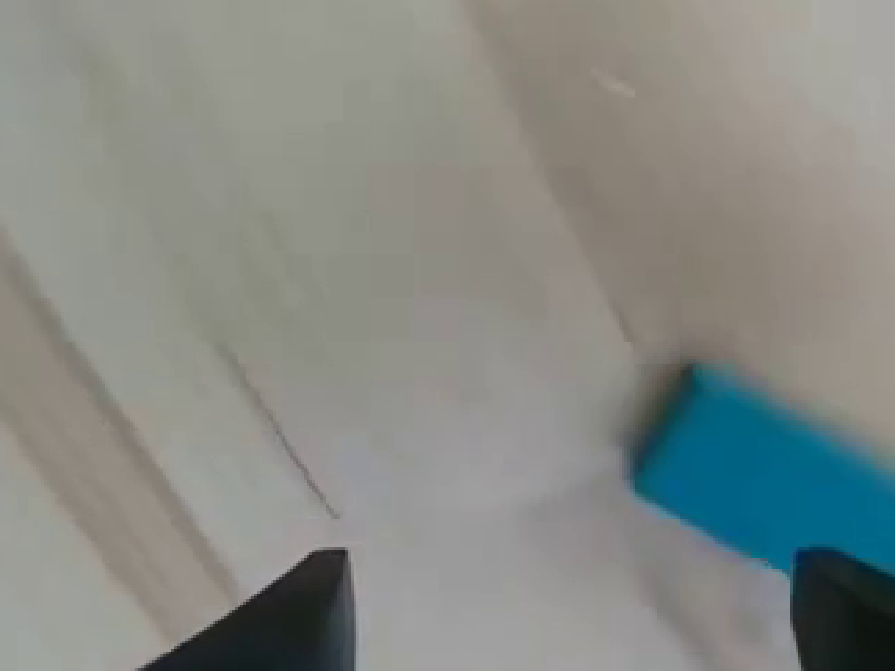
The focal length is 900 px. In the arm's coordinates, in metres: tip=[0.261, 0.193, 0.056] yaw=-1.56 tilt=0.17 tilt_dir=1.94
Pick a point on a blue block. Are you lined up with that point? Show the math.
Blue block: at (752, 473)
Spot straight below the gripper: (612, 412)
Error right in the image ~ 0.026 m
Error up in the image ~ -0.008 m
Image right, in the arm's axes = (cos(yaw), sin(yaw)) = (cos(-1.56), sin(-1.56)) = (0.011, -1.000)
Image up, in the arm's axes = (-sin(yaw), cos(yaw)) = (1.000, 0.011)
Move = error right * image right + error up * image up = 0.026 * (0.011, -1.000) + (-0.008) * (1.000, 0.011) = (-0.008, -0.026) m
New position = tip + move = (0.261, 0.193) + (-0.008, -0.026) = (0.253, 0.167) m
Distance to move = sqrt((-0.008)**2 + (-0.026)**2) = 0.027 m
Lined up (within 0.02 m)? 0.027 >= 0.02, so no
